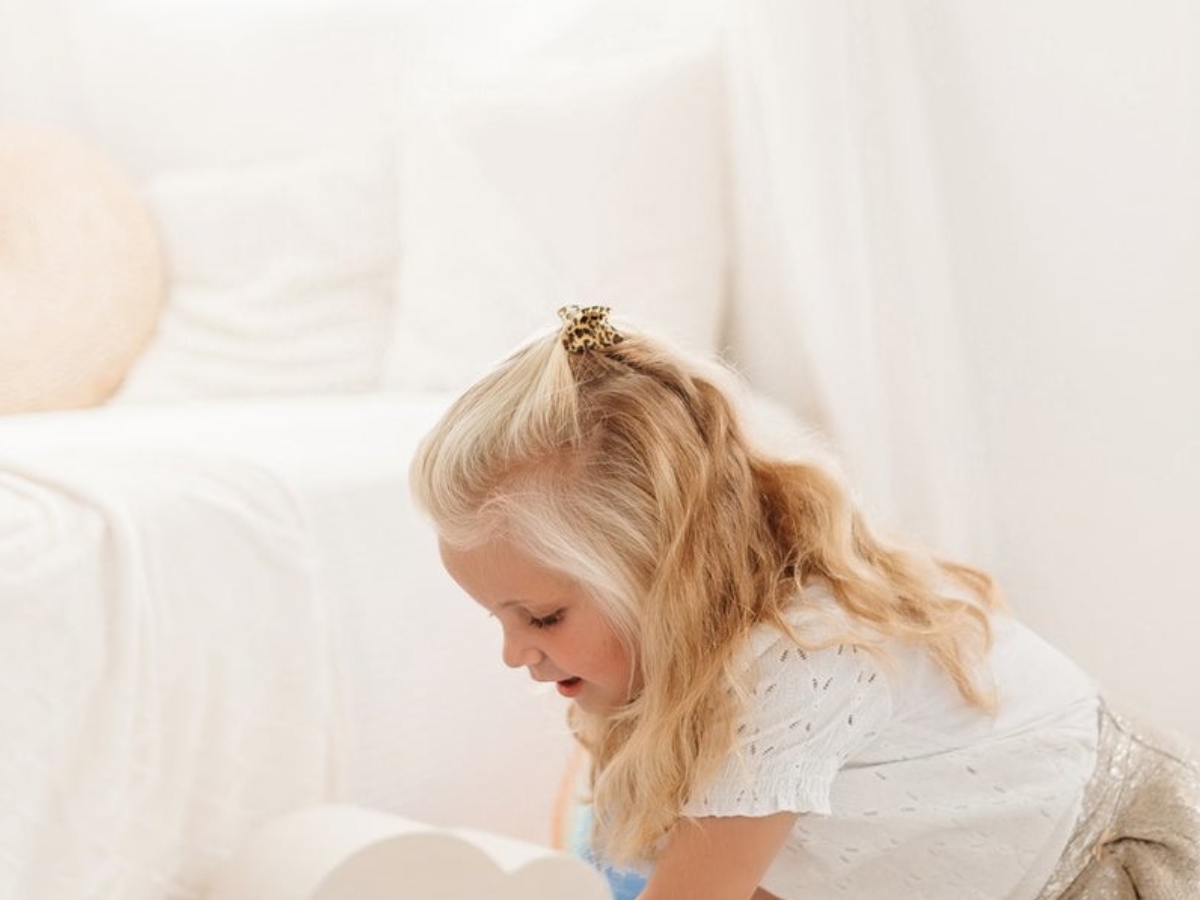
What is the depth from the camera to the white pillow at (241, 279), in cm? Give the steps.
Opposite edges: (147, 199), (397, 199)
Real size across the line of sight ~ 25.8 cm
Size in pixels = 397 - 147 = 250 px
Focal length ~ 2340 px
Distance from the camera = focal length * real size / size in pixels = 2340 * 25.8 / 250 = 241.5 cm
